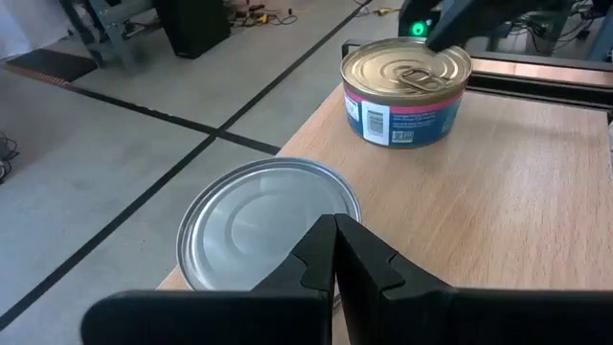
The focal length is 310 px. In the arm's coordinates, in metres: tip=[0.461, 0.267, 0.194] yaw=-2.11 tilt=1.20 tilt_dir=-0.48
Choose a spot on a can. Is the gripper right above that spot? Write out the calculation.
Can: at (405, 80)
Where the gripper would land: (349, 302)
Offset right in the picture ≈ 0.052 m
Offset up in the picture ≈ 0.122 m
Picture right, in the arm's axes = (cos(yaw), sin(yaw)) = (cos(-2.11), sin(-2.11)) = (-0.513, -0.858)
Picture up, in the arm's axes = (-sin(yaw), cos(yaw)) = (0.858, -0.513)
Move = offset right × picture right + offset up × picture up = 0.052 × (-0.513, -0.858) + 0.122 × (0.858, -0.513) = (0.078, -0.107) m
Goal = tip + move = (0.461, 0.267) + (0.078, -0.107) = (0.539, 0.160) m
Distance to move = √(0.078² + (-0.107)²) = 0.132 m
Lined up (within 0.02 m)? 0.132 ≥ 0.02, so no
